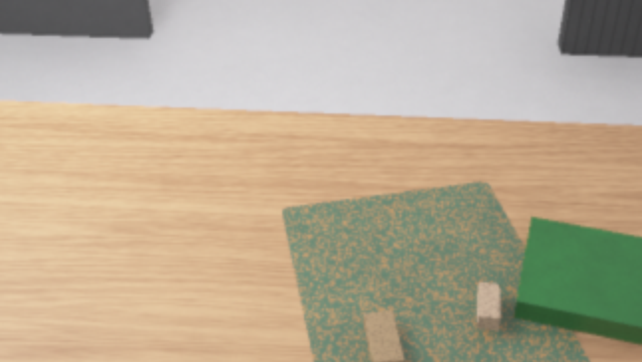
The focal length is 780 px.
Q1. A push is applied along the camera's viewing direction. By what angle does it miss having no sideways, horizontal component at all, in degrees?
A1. 52 degrees

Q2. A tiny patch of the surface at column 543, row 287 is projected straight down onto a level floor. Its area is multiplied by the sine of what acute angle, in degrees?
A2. 90 degrees

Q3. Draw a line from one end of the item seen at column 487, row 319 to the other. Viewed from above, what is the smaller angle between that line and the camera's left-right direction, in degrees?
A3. 80 degrees

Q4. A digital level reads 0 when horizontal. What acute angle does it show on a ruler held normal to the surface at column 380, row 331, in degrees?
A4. 89 degrees

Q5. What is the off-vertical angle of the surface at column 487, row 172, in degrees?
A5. 90 degrees

